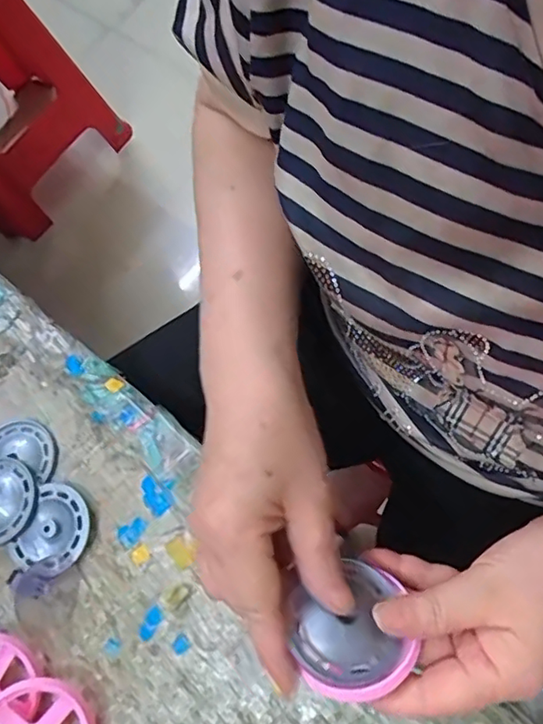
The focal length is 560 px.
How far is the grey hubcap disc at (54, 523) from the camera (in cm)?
36.6
